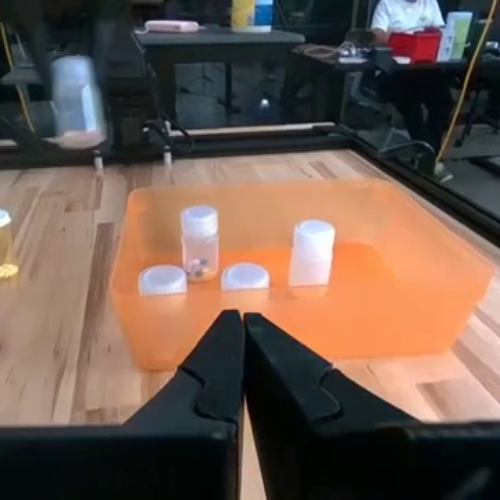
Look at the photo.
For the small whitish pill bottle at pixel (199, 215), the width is 31 mm.
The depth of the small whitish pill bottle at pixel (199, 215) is 374 mm.
